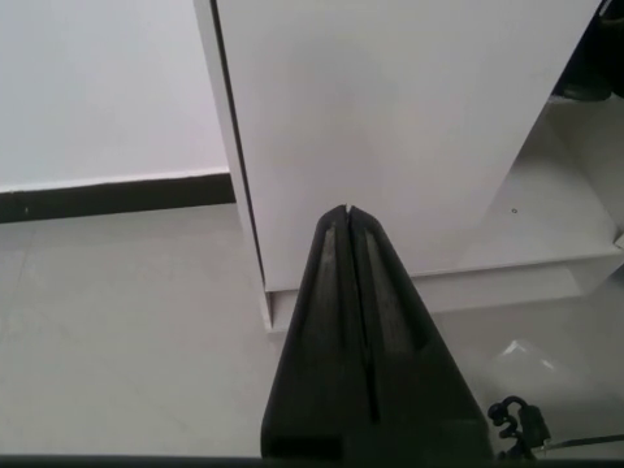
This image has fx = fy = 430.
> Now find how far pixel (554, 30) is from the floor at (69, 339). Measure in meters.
Close to 0.584m.
